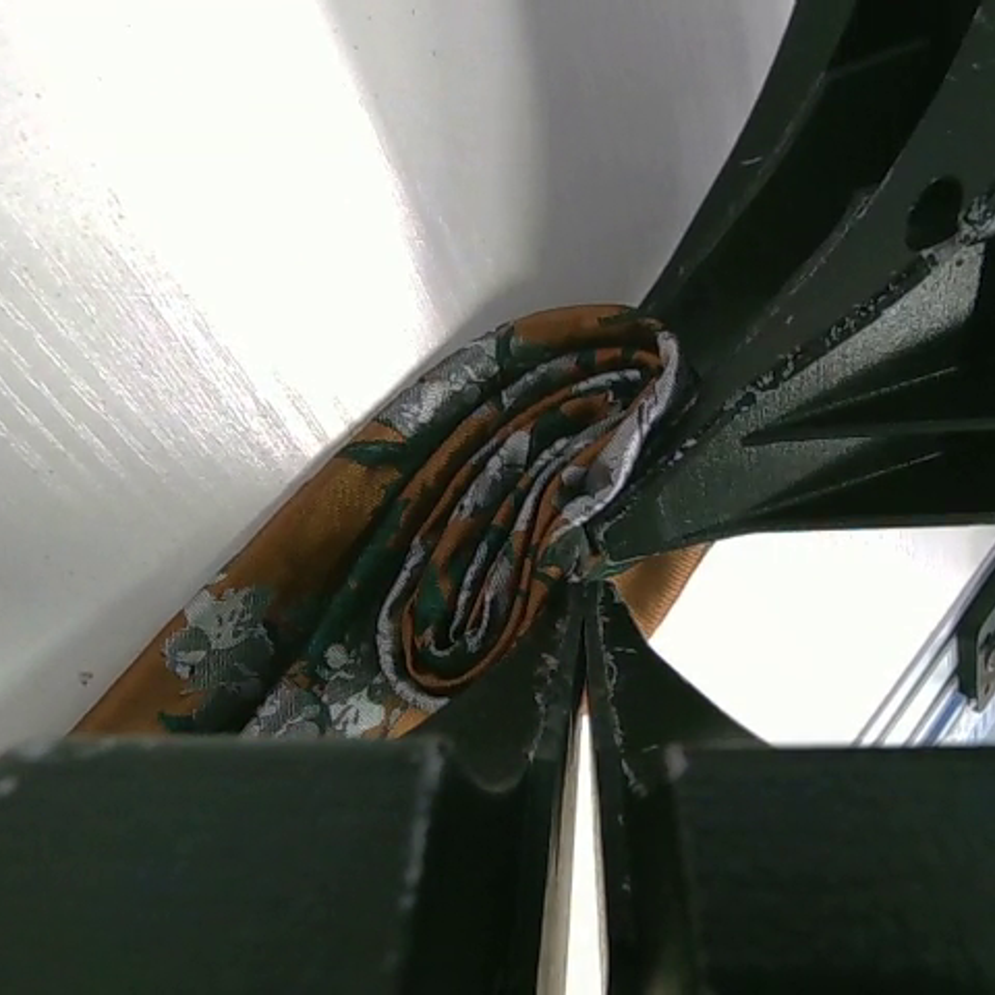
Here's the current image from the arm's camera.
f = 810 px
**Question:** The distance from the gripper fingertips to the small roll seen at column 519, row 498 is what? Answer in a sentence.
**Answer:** The separation between the fingertips and the small roll seen at column 519, row 498 measures 2.2 cm.

